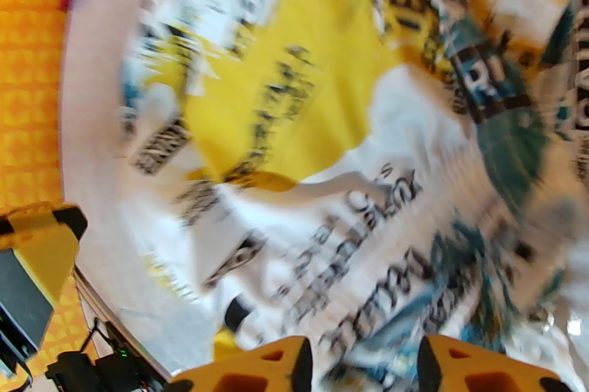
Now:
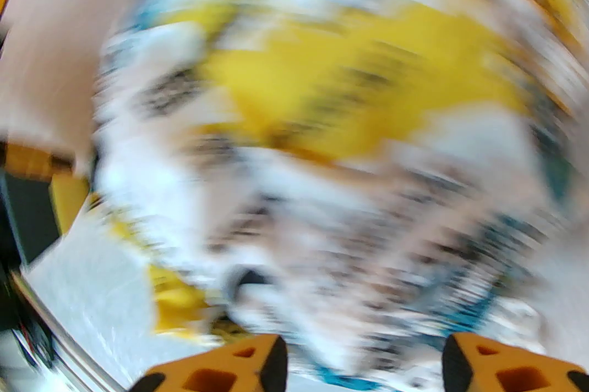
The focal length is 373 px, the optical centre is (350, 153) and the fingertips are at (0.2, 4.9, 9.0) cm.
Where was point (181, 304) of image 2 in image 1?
[227, 344]
